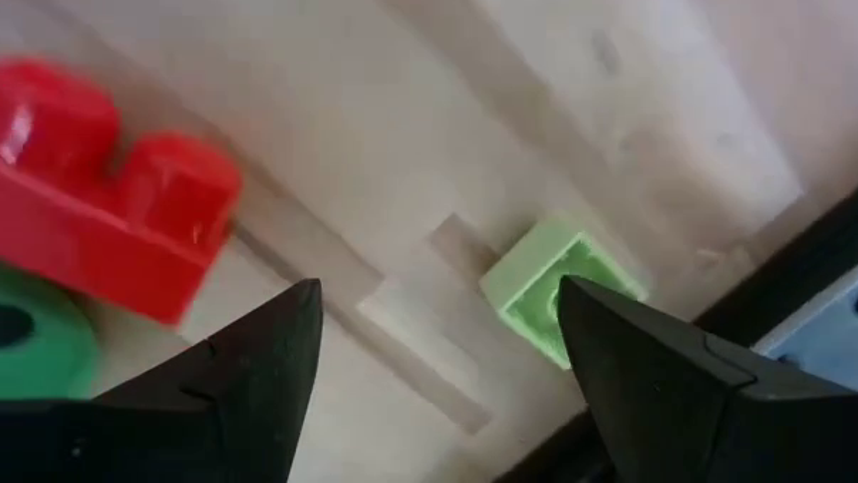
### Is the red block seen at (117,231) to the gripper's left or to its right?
Left

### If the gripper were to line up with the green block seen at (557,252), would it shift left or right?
Right

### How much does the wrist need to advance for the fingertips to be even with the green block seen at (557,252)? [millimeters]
About 17 mm

